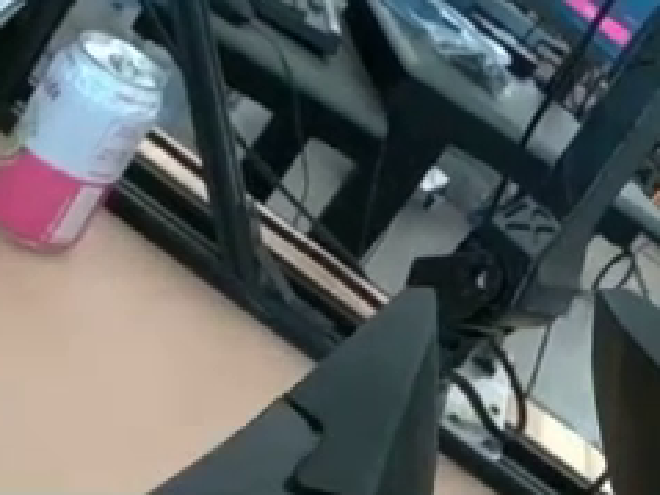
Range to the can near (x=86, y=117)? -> 19.4 in from the camera.
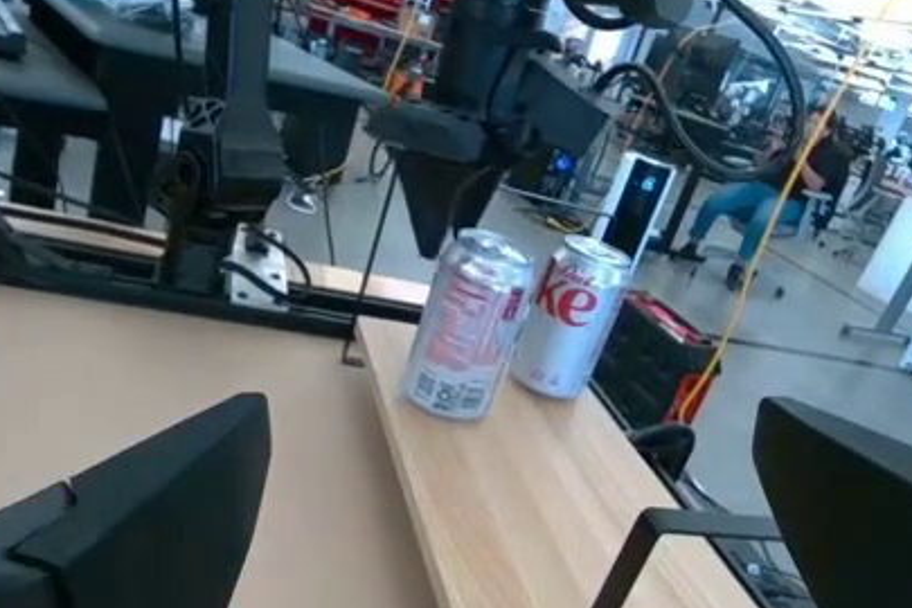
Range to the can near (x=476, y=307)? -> 18.8 in from the camera.
